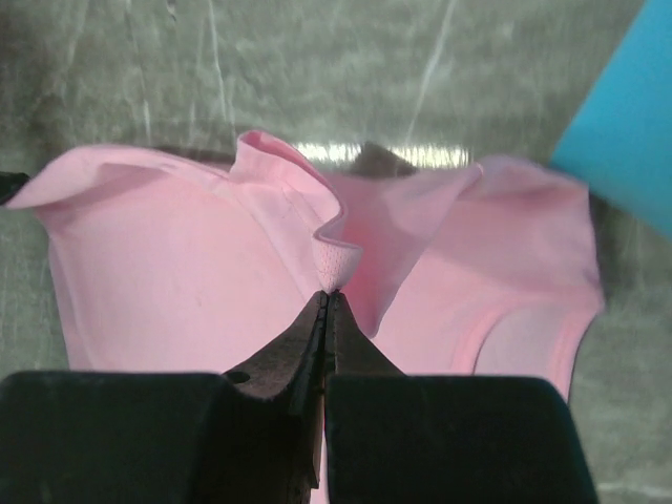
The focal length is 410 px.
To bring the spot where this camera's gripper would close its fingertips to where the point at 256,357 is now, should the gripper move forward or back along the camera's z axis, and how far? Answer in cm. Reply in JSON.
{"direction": "back", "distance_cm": 6.1}

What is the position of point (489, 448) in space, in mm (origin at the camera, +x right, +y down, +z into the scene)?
(11, 15, 30)

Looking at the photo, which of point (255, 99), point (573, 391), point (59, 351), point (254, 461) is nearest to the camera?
point (254, 461)

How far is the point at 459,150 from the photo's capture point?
9.94 inches

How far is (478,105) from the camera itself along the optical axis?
24.3 centimetres

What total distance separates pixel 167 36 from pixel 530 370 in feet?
1.270

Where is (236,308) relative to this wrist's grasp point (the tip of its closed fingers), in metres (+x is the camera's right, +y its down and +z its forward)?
(-0.091, 0.034, 0.220)

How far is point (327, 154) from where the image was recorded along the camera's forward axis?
0.298 metres

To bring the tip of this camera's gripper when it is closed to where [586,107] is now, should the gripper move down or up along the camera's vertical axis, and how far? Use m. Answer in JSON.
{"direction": "up", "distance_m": 0.080}

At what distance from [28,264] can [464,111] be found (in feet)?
1.944

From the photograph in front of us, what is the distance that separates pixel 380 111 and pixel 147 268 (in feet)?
0.965

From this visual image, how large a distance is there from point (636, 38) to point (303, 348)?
0.575ft

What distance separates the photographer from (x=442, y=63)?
24.8cm

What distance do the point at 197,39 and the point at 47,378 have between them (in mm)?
369

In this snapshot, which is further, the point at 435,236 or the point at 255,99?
the point at 255,99

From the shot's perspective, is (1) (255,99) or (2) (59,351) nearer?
(1) (255,99)

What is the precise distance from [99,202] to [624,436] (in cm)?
49.0

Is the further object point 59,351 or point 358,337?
point 59,351

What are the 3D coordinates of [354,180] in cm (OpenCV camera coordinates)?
(0.7, -4.9, 28.9)

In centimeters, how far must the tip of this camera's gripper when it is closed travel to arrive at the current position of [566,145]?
13.2

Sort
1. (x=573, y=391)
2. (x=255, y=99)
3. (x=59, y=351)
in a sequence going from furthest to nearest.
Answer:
(x=59, y=351)
(x=255, y=99)
(x=573, y=391)

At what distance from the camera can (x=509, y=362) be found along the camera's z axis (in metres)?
0.260

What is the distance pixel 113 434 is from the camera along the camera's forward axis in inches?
1.22

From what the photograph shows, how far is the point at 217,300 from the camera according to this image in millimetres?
379

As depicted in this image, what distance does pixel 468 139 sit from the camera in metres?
0.249

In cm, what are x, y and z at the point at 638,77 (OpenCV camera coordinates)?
(11.7, -6.8, 16.2)

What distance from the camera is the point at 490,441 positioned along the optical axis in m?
0.031
